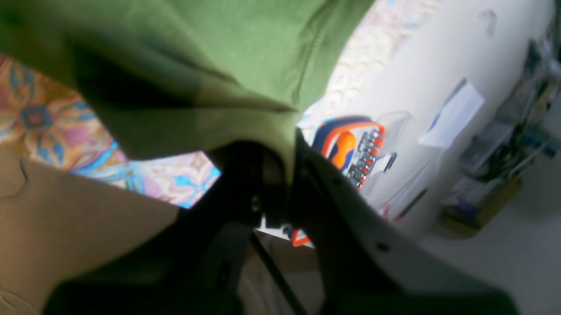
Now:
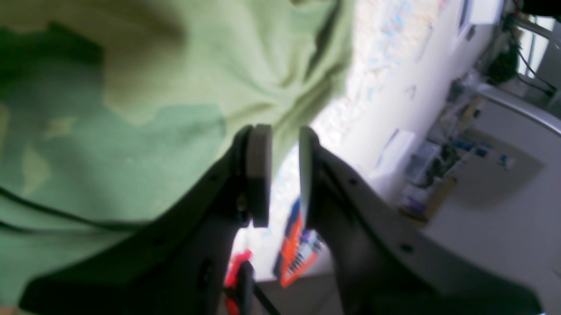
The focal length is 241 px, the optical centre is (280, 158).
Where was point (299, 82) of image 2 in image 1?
out of view
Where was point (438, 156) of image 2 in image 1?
[507, 143]
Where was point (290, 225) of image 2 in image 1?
hidden
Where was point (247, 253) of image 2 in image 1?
hidden
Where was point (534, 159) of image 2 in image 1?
out of view
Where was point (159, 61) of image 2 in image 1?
out of view
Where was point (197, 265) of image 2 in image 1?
on the gripper
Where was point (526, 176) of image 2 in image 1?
out of view
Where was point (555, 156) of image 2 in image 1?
out of view
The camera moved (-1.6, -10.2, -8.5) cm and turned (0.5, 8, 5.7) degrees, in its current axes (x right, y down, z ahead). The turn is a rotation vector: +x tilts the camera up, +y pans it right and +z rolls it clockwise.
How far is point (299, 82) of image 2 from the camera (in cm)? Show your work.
In image 1: out of view, so can't triangulate
Depth ~ 23.8 cm
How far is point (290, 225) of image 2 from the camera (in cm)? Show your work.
In image 1: hidden, so can't triangulate
Depth ~ 38.2 cm
